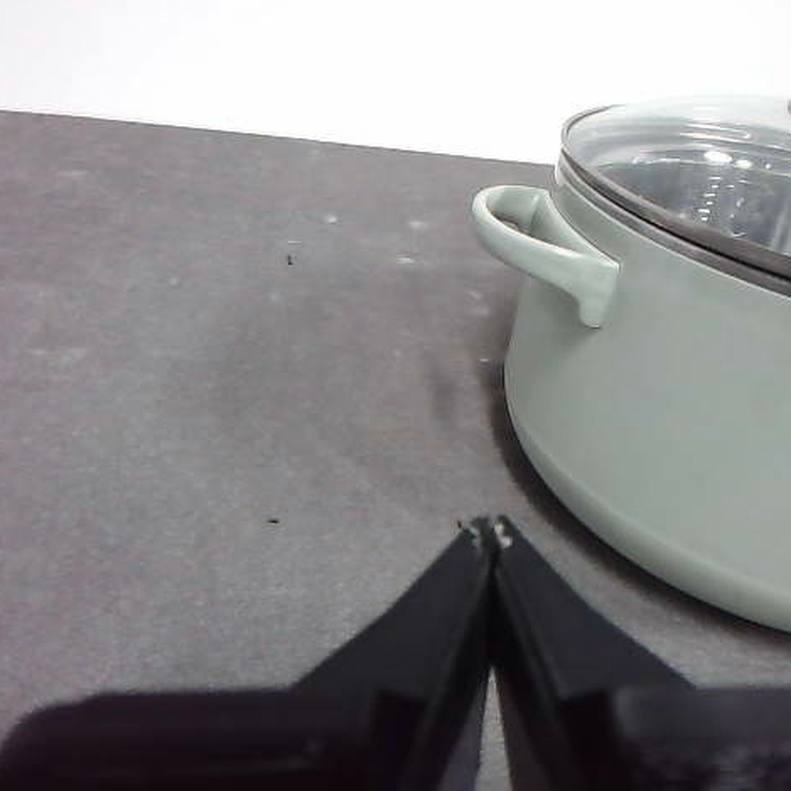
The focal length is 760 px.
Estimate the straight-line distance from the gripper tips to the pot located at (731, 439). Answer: 13.1 centimetres away.
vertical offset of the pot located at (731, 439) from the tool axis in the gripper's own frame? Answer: Shift 2.7 centimetres down.
